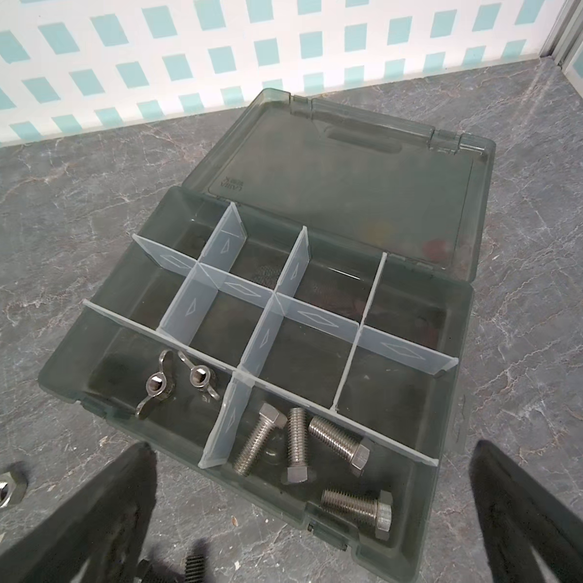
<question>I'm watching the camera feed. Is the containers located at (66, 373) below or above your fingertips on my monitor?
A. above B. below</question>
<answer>A.</answer>
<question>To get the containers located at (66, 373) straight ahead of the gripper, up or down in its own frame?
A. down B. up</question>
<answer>A.</answer>
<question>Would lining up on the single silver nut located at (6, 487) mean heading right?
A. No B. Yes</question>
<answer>A.</answer>
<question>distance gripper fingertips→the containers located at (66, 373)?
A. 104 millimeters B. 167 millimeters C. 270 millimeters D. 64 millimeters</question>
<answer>C.</answer>
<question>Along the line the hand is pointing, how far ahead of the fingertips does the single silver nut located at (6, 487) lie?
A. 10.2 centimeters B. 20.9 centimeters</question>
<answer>A.</answer>
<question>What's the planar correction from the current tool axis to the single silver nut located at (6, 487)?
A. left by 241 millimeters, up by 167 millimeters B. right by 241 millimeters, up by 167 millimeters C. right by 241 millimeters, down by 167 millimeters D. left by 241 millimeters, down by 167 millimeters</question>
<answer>D.</answer>
